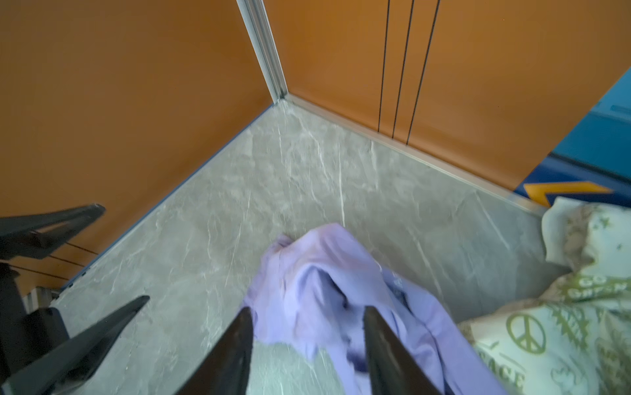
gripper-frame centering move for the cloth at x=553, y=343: 22.5 centimeters to the right / 11.9 centimeters down
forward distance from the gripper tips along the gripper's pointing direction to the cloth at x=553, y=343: 5.8 centimeters
